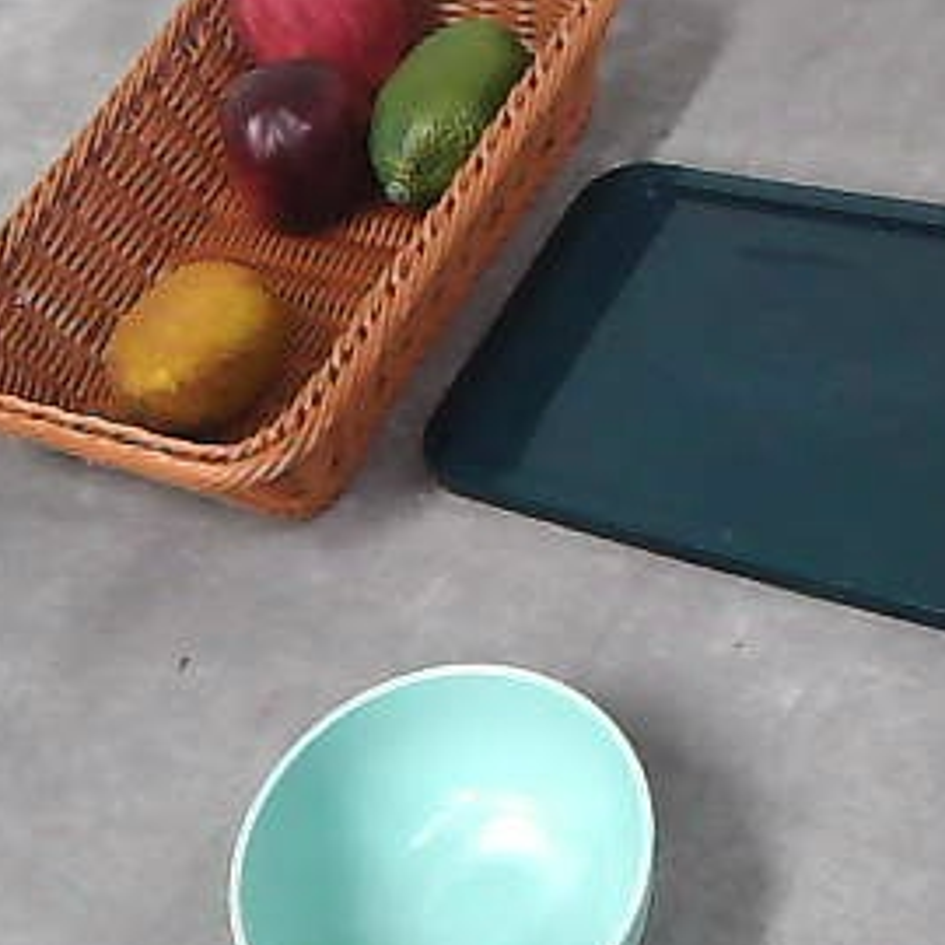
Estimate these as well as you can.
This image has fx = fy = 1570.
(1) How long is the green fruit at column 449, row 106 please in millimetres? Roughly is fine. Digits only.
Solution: 77
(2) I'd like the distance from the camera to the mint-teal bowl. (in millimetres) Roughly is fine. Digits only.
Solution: 477
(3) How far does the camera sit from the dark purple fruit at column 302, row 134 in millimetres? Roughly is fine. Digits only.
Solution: 604
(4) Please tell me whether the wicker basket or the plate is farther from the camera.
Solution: wicker basket
